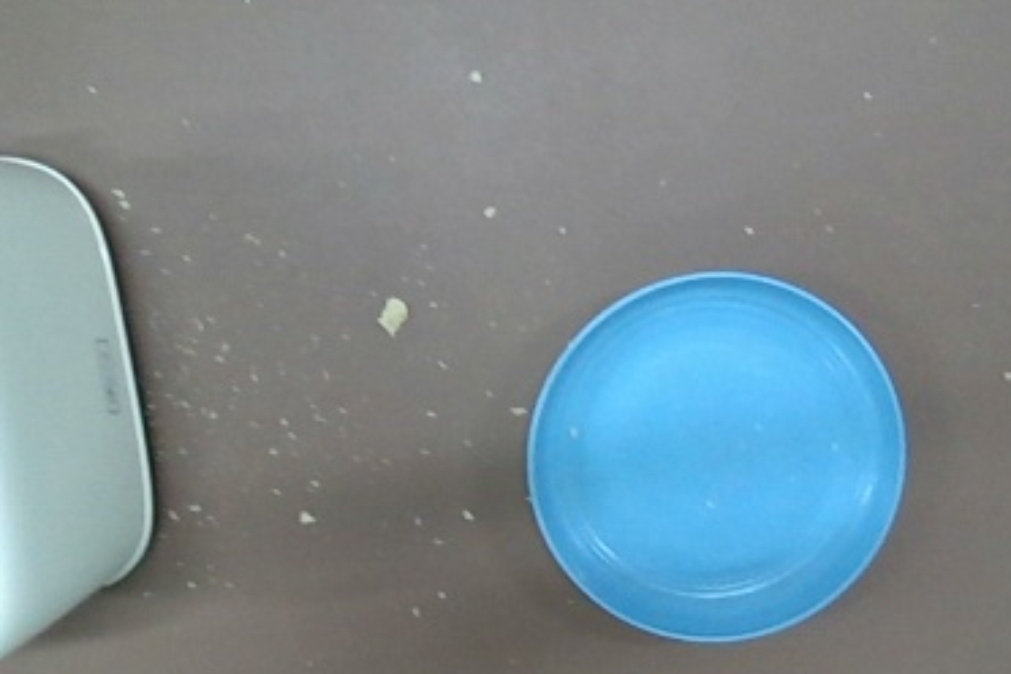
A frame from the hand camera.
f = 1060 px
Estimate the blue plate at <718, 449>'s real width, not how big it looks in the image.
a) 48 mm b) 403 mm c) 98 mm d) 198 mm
d
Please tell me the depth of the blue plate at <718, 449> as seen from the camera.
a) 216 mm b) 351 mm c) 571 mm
c
